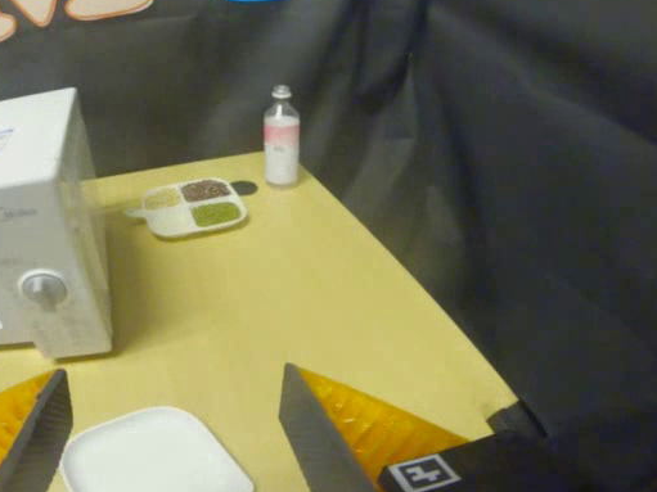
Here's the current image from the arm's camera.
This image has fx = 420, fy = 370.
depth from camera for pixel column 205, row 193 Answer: 651 mm.
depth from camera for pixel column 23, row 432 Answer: 77 mm.
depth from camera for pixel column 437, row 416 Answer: 370 mm.
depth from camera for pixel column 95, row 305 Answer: 329 mm.
